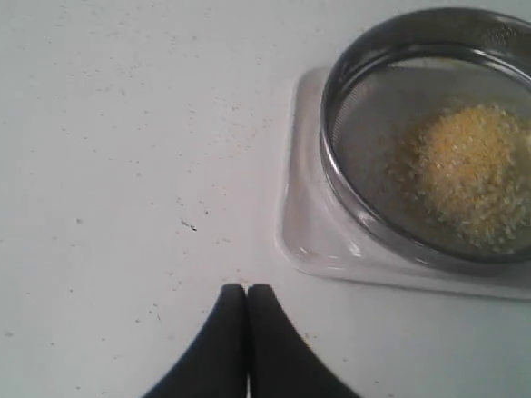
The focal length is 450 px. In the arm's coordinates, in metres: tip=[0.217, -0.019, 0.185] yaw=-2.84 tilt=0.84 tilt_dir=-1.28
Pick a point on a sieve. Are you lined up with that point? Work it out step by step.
Sieve: pixel (427, 63)
Where the gripper would land if it went straight down: (236, 386)
Error right in the picture ~ 0.162 m
Error up in the picture ~ 0.259 m
Picture right, in the arm's axes = (cos(yaw), sin(yaw)) = (cos(-2.84), sin(-2.84)) = (-0.955, -0.297)
Picture up, in the arm's axes = (-sin(yaw), cos(yaw)) = (0.297, -0.955)
Move = error right * picture right + error up * picture up = 0.162 * (-0.955, -0.297) + 0.259 * (0.297, -0.955) = (-0.078, -0.295) m
New position = tip + move = (0.217, -0.019) + (-0.078, -0.295) = (0.139, -0.314) m
Length of the move = sqrt((-0.078)**2 + (-0.295)**2) = 0.305 m
Lined up (within 0.02 m)? 0.305 >= 0.02, so no
